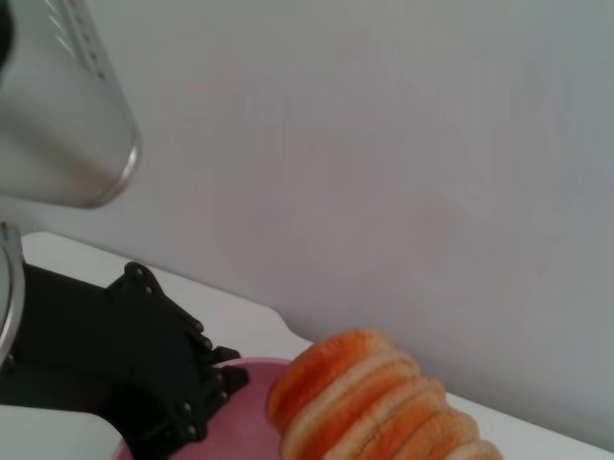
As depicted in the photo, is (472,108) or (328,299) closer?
(472,108)

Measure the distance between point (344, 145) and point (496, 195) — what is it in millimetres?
115

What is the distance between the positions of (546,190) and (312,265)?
0.22m

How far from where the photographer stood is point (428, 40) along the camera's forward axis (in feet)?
1.18

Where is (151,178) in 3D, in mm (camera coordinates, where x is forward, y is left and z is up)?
(571, 159, 52)

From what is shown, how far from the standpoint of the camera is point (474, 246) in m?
0.42

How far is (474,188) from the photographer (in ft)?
1.30

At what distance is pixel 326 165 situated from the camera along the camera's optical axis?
0.45 meters

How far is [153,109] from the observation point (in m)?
0.52

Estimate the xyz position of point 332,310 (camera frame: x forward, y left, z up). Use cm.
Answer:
(53.7, -1.7, -7.3)

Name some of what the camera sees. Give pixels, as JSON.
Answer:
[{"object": "bread", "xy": [369, 399]}]

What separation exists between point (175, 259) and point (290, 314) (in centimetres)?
14.4

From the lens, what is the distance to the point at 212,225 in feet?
1.83

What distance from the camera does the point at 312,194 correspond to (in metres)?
0.48

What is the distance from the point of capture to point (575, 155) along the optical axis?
0.35m

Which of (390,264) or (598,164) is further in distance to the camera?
(390,264)

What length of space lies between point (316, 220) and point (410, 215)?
8.8cm
